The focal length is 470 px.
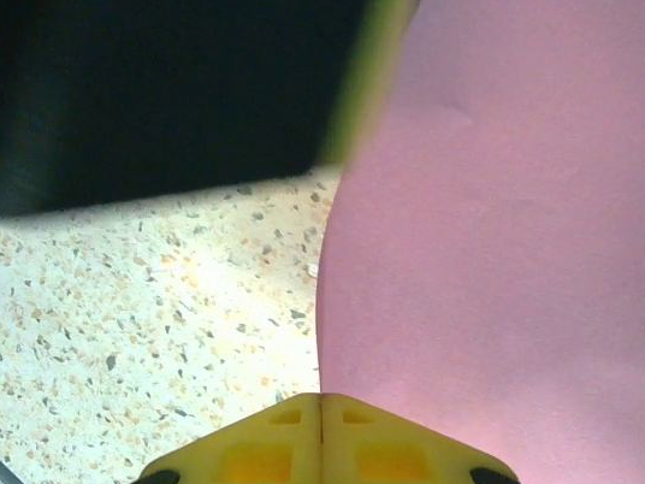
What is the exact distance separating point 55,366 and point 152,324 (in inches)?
1.69

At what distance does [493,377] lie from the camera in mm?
117

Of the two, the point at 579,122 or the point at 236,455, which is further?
the point at 579,122

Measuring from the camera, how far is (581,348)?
11.1 centimetres

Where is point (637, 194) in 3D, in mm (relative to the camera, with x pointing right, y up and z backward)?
(71, 11, -106)

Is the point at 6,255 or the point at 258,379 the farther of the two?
the point at 6,255

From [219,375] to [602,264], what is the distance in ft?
0.350

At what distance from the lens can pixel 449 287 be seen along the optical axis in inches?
4.65

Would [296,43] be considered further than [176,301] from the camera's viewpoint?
No

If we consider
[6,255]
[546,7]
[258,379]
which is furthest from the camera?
[6,255]

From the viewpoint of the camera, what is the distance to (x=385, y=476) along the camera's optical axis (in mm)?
73

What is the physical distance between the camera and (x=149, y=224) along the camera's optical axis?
0.469 feet

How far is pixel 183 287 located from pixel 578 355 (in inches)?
4.24

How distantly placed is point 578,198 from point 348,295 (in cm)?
6.0

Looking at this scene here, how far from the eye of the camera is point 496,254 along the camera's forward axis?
0.114 m

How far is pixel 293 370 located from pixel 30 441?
10.5 centimetres

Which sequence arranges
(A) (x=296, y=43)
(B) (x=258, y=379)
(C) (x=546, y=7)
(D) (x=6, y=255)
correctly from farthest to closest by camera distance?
1. (D) (x=6, y=255)
2. (B) (x=258, y=379)
3. (C) (x=546, y=7)
4. (A) (x=296, y=43)

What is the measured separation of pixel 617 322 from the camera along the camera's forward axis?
0.356ft

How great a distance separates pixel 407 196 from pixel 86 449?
136 millimetres

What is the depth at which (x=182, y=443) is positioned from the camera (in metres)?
0.146

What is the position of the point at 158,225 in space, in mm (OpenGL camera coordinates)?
(-50, 5, -142)

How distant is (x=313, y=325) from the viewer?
0.431ft

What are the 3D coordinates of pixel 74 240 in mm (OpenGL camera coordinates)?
(-81, 1, -151)
